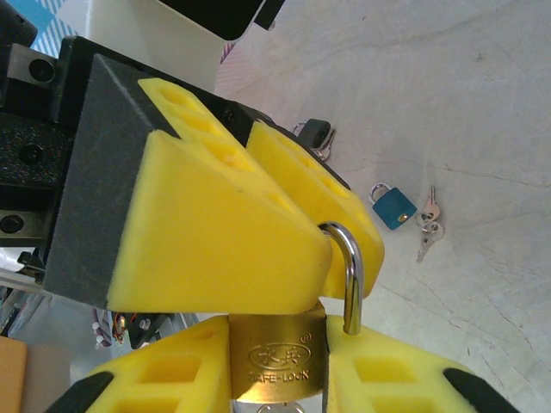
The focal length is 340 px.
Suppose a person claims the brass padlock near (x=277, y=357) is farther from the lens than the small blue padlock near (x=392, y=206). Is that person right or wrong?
wrong
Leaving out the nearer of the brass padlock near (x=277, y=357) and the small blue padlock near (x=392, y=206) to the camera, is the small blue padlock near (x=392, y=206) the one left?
yes
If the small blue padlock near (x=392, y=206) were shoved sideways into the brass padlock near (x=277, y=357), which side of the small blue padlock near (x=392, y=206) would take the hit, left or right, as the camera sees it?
left
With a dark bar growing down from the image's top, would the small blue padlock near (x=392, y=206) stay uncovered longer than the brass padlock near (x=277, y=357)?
no
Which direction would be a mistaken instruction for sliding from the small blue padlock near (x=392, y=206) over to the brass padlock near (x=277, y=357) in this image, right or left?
right
